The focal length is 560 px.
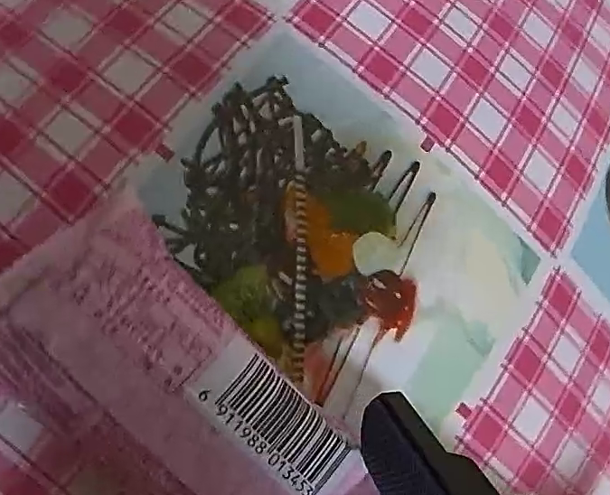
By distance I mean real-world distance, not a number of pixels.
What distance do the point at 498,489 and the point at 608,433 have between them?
0.180ft

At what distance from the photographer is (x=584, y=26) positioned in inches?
8.03

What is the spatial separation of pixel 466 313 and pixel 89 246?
0.114m

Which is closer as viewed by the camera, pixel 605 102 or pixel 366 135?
pixel 366 135

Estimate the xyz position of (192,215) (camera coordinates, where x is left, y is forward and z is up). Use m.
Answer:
(0.031, 0.151, 0.009)

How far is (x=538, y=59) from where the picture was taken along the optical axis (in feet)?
0.639

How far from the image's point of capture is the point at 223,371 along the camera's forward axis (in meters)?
0.108

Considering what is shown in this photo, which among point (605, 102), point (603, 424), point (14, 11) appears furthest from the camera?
point (605, 102)

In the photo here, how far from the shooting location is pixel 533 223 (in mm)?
182

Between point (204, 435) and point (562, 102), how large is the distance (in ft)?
0.576

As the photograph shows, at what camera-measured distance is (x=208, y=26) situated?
0.538 ft

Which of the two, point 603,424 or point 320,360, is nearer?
point 320,360

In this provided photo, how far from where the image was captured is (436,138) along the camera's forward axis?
0.177m

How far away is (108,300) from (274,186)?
6.5cm

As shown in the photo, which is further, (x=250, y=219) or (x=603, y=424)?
(x=603, y=424)

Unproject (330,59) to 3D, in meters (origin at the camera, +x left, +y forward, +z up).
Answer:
(-0.010, 0.173, 0.060)

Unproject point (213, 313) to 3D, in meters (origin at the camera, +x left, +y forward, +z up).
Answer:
(0.018, 0.111, -0.013)

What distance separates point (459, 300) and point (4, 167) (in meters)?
0.141

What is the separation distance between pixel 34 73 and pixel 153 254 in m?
0.079

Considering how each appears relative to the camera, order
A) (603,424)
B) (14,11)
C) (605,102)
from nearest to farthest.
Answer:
(14,11), (603,424), (605,102)

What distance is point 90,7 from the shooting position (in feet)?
0.511

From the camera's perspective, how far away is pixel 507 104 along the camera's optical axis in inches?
7.38

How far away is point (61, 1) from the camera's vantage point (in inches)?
6.05
